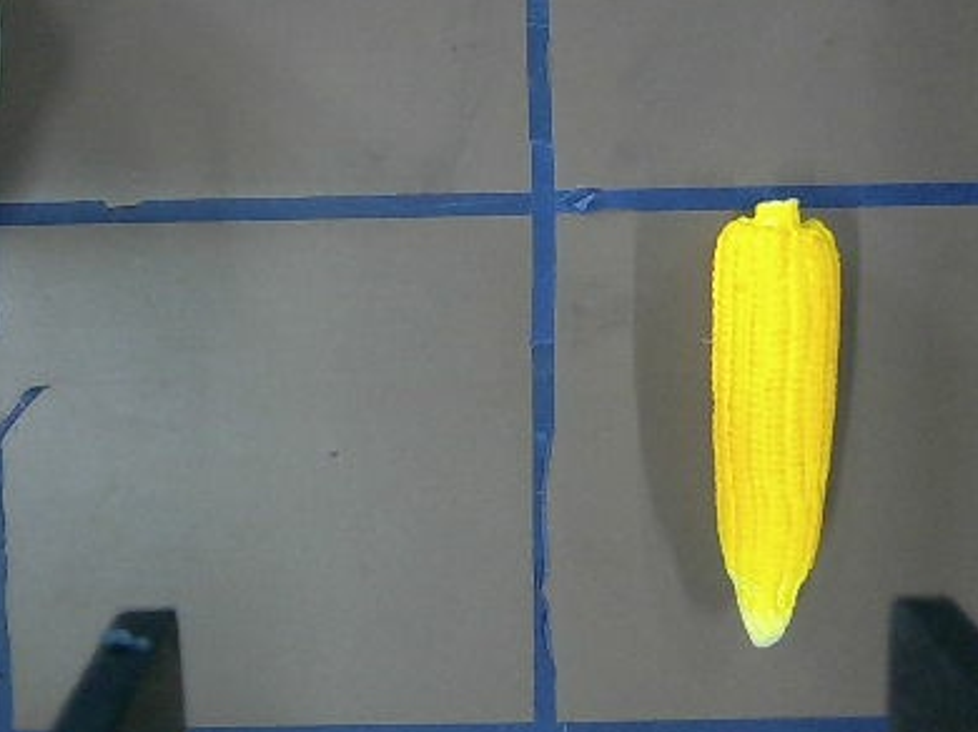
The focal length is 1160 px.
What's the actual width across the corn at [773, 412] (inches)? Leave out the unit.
2.0

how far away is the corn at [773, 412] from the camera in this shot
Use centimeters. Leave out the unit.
46.4

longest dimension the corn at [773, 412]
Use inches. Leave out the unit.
7.3

